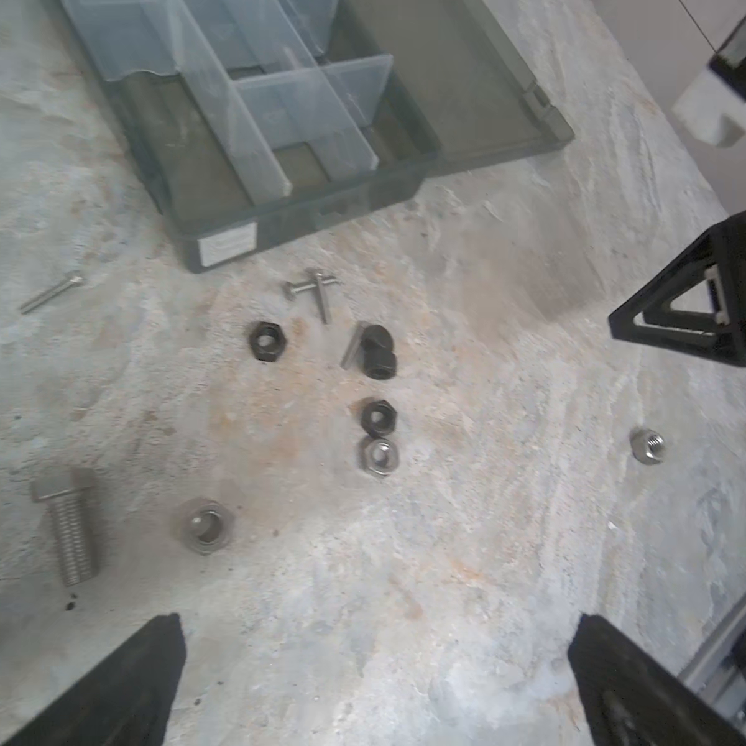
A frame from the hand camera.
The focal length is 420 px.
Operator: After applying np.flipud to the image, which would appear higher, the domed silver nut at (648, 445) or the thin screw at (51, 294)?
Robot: the domed silver nut
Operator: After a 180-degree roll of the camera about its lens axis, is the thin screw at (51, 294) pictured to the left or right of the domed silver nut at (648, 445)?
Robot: right
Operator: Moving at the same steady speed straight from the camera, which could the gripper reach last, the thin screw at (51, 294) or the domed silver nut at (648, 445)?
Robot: the domed silver nut
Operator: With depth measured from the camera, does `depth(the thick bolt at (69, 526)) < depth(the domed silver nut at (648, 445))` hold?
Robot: yes
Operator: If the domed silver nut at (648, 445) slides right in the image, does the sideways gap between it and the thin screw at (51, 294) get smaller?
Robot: no
